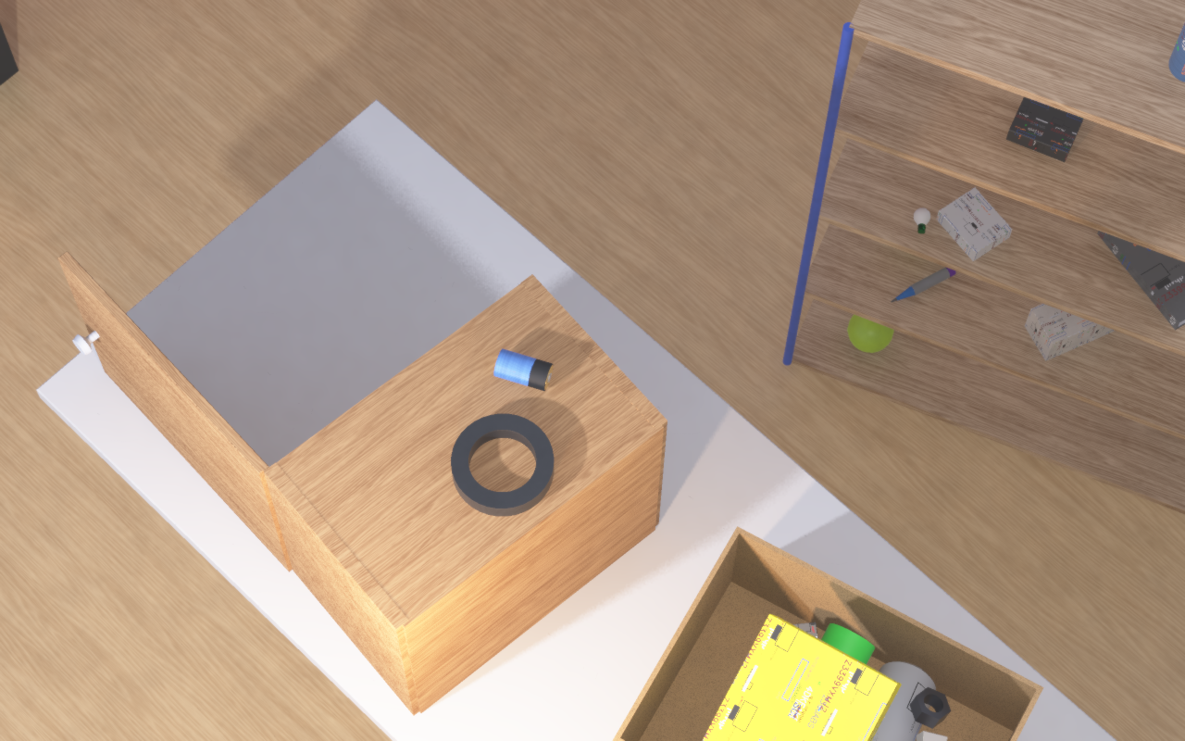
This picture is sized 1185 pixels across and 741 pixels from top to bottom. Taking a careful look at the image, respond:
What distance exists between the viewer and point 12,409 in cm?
416.0

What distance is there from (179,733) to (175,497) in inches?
36.71

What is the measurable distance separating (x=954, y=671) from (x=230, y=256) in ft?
3.576

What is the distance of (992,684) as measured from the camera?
2.883m

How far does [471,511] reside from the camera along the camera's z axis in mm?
2751

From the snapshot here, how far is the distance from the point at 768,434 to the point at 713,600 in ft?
3.899

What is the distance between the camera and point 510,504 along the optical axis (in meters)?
2.729

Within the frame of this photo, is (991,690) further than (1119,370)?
No

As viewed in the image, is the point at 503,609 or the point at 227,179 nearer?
the point at 503,609

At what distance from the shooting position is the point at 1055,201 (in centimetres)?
344.7

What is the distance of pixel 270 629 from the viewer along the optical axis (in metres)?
3.999

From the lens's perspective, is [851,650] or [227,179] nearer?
[851,650]

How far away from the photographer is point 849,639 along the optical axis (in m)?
2.846

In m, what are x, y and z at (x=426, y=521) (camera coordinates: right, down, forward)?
(-0.186, 0.168, 2.746)

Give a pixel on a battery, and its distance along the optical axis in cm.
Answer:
[523, 370], 279.0 cm

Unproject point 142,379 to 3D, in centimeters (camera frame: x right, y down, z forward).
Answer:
(-54.5, 1.1, 297.7)

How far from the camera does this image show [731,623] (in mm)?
3033

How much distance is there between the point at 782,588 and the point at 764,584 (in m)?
0.029
